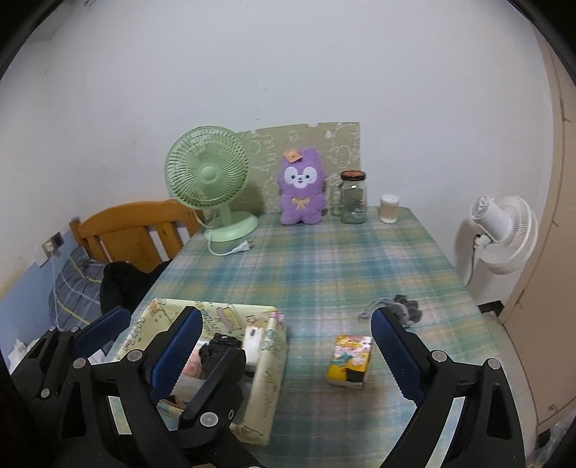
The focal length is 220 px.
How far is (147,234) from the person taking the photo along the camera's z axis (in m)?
0.825

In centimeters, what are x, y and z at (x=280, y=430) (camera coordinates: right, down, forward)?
(-0.6, 22.2, 20.4)

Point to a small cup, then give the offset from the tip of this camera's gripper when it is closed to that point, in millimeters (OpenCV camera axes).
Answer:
(389,209), offset (290, -146, 441)

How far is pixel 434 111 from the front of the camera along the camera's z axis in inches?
19.10

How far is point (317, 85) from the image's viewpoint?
0.510 m

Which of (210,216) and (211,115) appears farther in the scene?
(210,216)

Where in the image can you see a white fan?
[500,233]

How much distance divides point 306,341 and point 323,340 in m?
0.025

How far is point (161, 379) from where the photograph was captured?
0.206 ft

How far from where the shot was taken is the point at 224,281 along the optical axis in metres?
0.467

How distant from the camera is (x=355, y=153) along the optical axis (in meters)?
0.613

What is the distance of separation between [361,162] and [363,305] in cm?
46.1

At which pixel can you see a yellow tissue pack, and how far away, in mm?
[349,359], 255 mm

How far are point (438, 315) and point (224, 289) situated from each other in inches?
16.32

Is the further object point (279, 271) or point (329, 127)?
point (329, 127)

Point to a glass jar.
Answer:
[352, 198]

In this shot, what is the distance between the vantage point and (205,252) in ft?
1.896

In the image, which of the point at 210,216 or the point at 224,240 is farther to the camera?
the point at 210,216

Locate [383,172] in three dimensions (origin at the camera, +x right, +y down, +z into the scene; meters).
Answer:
(0.309, -0.240, 0.630)

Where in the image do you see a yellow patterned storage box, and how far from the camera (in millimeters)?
(266,356), 204 millimeters

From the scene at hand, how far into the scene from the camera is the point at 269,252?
0.542 metres

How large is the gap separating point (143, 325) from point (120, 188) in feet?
2.589

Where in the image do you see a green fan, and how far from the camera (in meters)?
(210, 179), 0.484 meters
